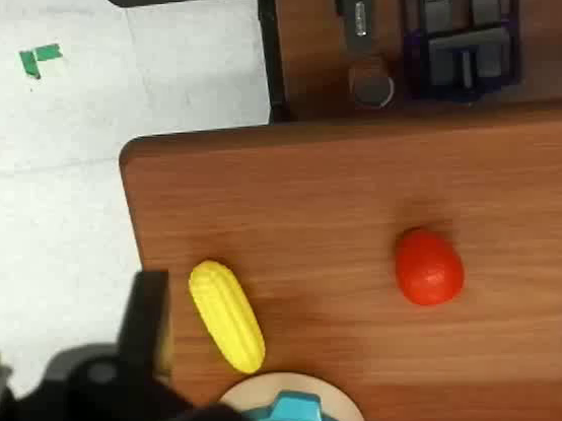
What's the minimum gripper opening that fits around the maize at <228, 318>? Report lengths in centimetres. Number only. 3.4
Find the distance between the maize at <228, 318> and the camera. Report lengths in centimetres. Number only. 48.8
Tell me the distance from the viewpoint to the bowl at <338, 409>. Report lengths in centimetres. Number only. 52.3
